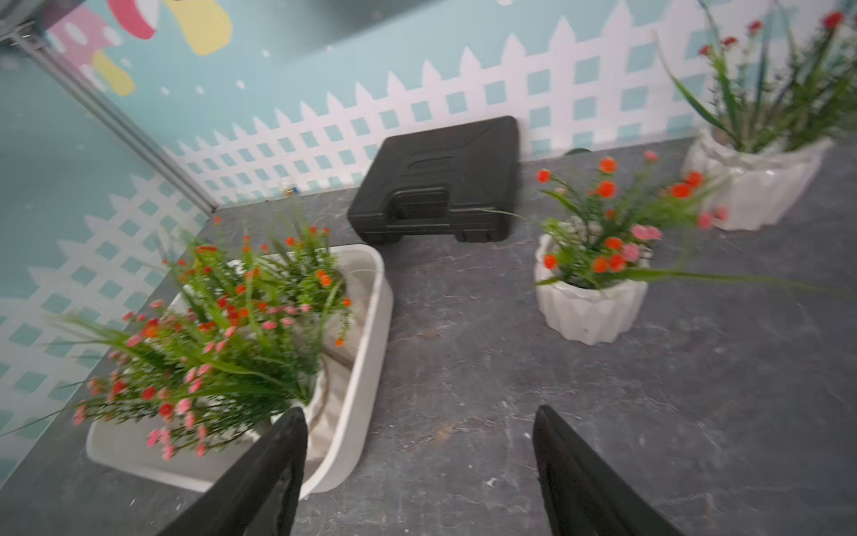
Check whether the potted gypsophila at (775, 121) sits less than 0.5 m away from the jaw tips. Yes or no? Yes.
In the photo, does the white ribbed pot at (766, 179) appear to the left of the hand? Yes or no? No.
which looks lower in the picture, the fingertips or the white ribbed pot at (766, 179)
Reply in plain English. The fingertips are lower in the picture.
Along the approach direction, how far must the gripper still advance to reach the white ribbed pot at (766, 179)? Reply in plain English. The approach depth from the fingertips to the white ribbed pot at (766, 179) is about 20.1 cm.
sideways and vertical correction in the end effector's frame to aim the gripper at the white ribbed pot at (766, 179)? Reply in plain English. Aligning the claw with the white ribbed pot at (766, 179) in the gripper's own frame takes 29.7 cm to the right and 3.1 cm up.
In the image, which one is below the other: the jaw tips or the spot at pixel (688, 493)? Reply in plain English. In the image, the spot at pixel (688, 493) is below the jaw tips.
